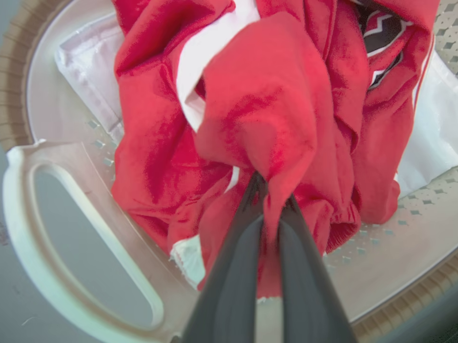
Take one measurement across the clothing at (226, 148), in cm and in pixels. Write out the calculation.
True span ≈ 17.0 cm
Edge pixels: (118, 148), (403, 148)
Span in the image = 403 - 118 = 285 px
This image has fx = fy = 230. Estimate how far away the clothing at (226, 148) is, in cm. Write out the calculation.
Distance = focal length * true span / span in the image = 230 * 17.0 / 285 = 13.7 cm
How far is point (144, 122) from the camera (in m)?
0.116
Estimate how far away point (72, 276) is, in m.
0.094
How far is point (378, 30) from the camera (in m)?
0.143
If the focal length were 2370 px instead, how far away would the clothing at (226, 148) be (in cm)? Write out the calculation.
Distance = focal length * true span / span in the image = 2370 * 17.0 / 285 = 141.4 cm
